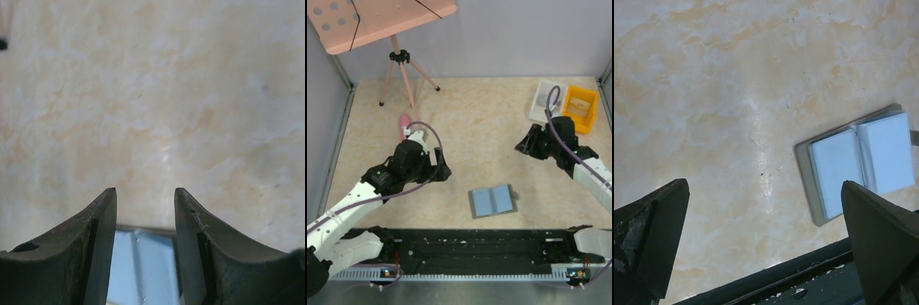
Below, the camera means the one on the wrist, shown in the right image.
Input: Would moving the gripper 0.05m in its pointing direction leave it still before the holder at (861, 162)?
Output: Yes.
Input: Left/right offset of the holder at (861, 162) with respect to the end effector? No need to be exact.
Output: Right 12cm.
